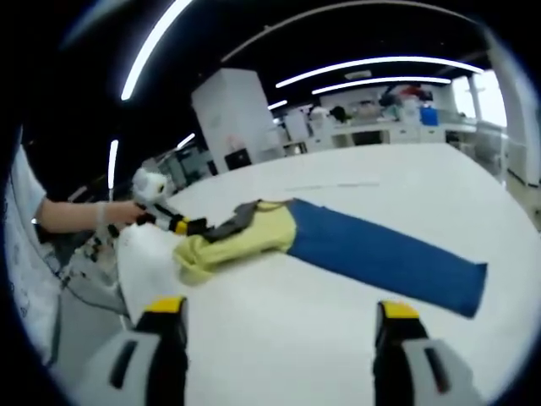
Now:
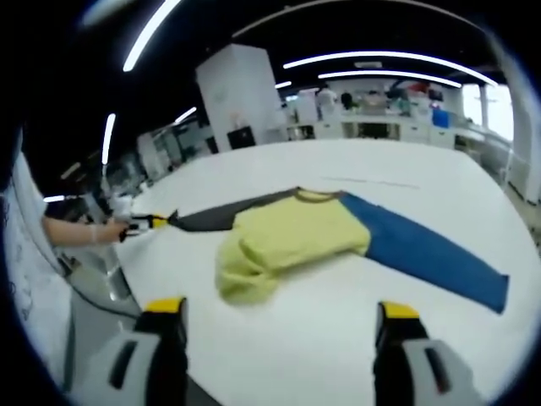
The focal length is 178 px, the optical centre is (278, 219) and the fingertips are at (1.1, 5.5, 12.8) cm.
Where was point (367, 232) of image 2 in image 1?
[294, 231]
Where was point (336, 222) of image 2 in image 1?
[273, 225]
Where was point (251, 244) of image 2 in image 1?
[197, 243]
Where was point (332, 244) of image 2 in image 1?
[256, 242]
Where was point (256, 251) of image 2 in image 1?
[197, 248]
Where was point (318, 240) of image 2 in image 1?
[244, 240]
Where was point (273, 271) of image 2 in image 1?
[206, 264]
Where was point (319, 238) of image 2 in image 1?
[247, 238]
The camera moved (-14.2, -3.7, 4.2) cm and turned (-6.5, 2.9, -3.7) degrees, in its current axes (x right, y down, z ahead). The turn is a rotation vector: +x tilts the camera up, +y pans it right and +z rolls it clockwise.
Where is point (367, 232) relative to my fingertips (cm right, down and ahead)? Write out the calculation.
Same point in image 1: (294, 231)
Lens distortion: too large to triangulate
Depth by eye ≈ 27.9 cm
Right of the camera ≈ 15.3 cm
Down from the camera ≈ 2.2 cm
Offset = (right, down, depth) - fingertips = (15.3, 2.2, 27.9) - (1.1, 5.5, 12.8) = (14.2, -3.3, 15.1) cm
Between the fingers? no
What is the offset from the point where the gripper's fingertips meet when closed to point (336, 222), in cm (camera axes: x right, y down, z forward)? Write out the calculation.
Same point in image 1: (273, 225)
Lens distortion: small
With the camera's turn undone = (273, 225) rotated by (6.5, -2.9, 3.7) degrees = (264, 204)
Shift in x = 264 - 336 = -72 px
Pixels from centre = 264 - 278 = -14 px
Depth = (focal length * move right - pixels from centre * move ahead) / shift = (178 * (-14.2) - (-14) * 4.2) / (-72) = (-2527.6 - (-58.8)) / (-72) = -2468.8 / (-72) = 34.3 cm
Right of the camera ≈ 11.5 cm
Down from the camera ≈ 0.5 cm
Offset = (right, down, depth) - fingertips = (11.5, 0.5, 34.3) - (1.1, 5.5, 12.8) = (10.4, -5.0, 21.5) cm
Between the fingers? no
